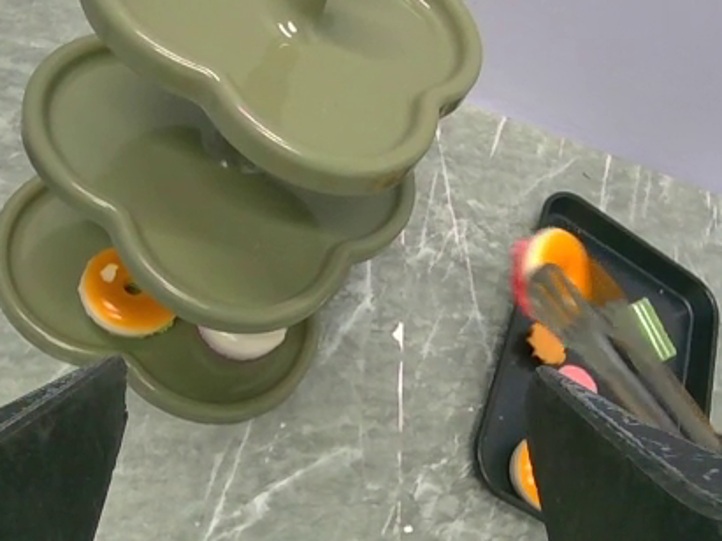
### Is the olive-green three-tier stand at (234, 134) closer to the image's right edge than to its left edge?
no

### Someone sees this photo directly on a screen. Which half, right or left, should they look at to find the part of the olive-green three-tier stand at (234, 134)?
left

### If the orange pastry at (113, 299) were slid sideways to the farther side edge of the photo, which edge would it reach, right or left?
right

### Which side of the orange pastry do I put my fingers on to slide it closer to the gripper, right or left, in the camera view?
left

